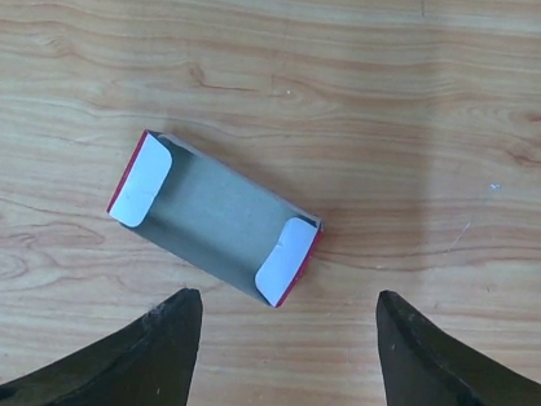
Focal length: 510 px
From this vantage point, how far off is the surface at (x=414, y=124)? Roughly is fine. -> Maybe 186 mm.
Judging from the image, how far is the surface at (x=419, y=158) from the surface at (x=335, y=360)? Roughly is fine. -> roughly 90 mm
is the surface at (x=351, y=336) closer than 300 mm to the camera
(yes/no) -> Yes.
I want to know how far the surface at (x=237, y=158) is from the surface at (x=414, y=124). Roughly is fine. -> Around 68 mm, point to point.
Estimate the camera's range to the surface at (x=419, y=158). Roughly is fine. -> About 187 mm.
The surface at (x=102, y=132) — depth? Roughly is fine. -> It's roughly 204 mm from the lens.
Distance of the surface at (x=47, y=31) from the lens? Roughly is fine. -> Looks like 200 mm.
